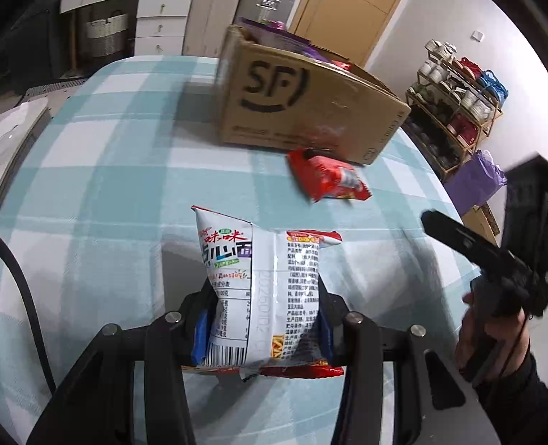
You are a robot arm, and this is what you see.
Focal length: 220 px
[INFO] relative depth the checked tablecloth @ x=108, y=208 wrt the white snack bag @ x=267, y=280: 41 mm
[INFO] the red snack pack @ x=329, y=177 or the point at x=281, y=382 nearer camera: The point at x=281, y=382
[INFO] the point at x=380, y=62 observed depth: 1893 mm
